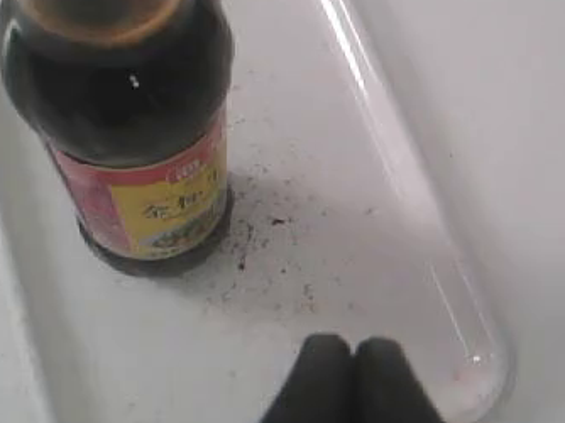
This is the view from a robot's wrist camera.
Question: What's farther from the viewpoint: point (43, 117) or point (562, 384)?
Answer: Point (562, 384).

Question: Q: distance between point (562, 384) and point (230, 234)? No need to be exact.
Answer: Roughly 16 centimeters.

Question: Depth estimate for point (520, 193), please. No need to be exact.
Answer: Roughly 40 centimeters.

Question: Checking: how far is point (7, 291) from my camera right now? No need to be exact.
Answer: Roughly 37 centimeters.

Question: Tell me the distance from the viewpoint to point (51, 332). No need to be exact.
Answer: Roughly 36 centimeters.

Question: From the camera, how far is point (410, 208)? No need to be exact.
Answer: Roughly 39 centimeters.

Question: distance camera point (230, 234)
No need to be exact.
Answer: Roughly 38 centimeters.

